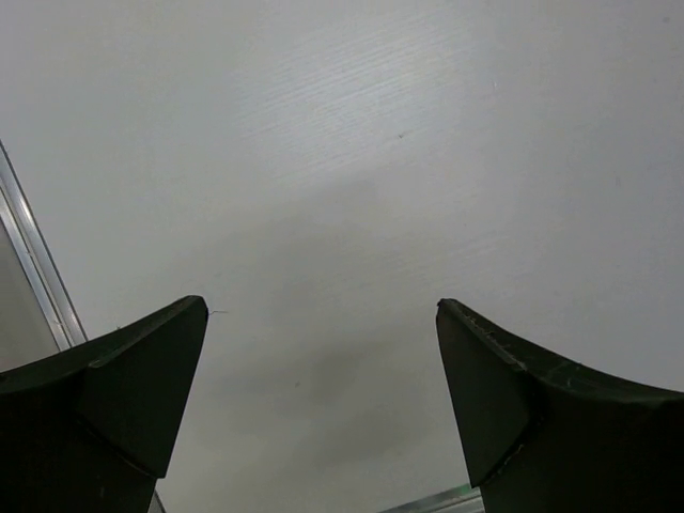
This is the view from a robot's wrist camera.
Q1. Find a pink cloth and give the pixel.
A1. can't see any pink cloth

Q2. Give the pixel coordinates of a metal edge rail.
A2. [32, 257]

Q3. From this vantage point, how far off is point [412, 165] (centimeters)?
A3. about 32.6 centimetres

